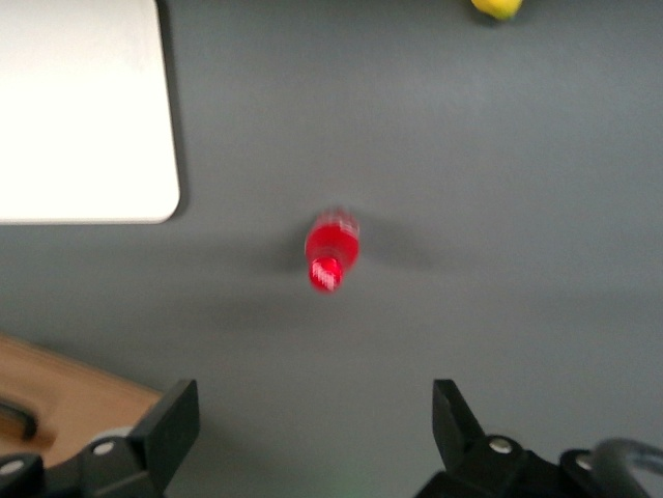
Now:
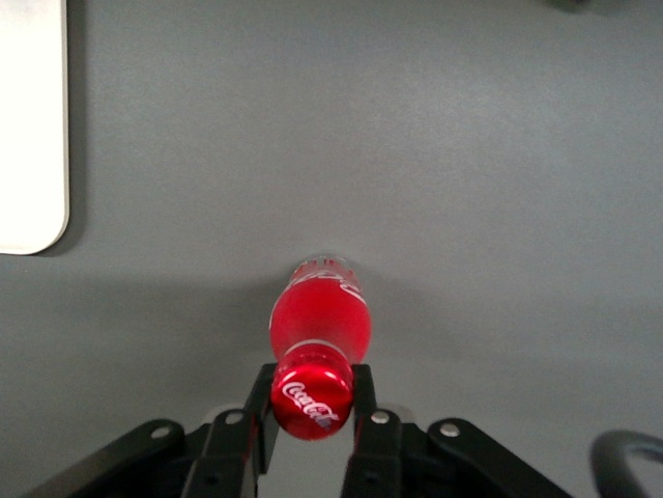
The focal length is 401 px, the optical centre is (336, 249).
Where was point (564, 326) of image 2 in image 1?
[499, 240]
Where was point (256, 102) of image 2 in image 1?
[286, 110]
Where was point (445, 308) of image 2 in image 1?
[419, 233]
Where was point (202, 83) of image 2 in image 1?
[251, 101]
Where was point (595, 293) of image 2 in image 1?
[519, 217]
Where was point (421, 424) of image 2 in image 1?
[408, 308]
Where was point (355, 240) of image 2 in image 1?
[357, 193]
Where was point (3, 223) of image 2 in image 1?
[142, 200]
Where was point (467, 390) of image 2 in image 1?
[437, 285]
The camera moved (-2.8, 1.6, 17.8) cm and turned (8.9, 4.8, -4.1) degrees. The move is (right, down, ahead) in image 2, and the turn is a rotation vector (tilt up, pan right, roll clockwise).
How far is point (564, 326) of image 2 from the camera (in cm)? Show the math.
Same point in image 1: (499, 240)
Lens distortion: small
With the camera's turn undone = (499, 240) rotated by (-8.9, -4.8, 4.1) degrees = (461, 312)
Shift in x = 461 - 564 = -103 px
Pixels from centre = 461 - 336 = 125 px
Depth = (focal length * move right - pixels from centre * move ahead) / shift = (401 * (-2.8) - 125 * 17.8) / (-103) = (-1122.8 - 2225) / (-103) = -3347.8 / (-103) = 32.5 cm
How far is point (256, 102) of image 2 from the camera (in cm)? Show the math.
Same point in image 1: (286, 110)
Lens distortion: small
With the camera's turn undone = (286, 110) rotated by (-8.9, -4.8, 4.1) degrees = (262, 171)
Shift in y = 171 - 102 = 69 px
Pixels from centre = 171 - 249 = -78 px
Depth = (focal length * move down - pixels from centre * move ahead) / shift = (401 * 1.6 - (-78) * 17.8) / 69 = (641.6 - (-1388.4)) / 69 = 2030 / 69 = 29.4 cm
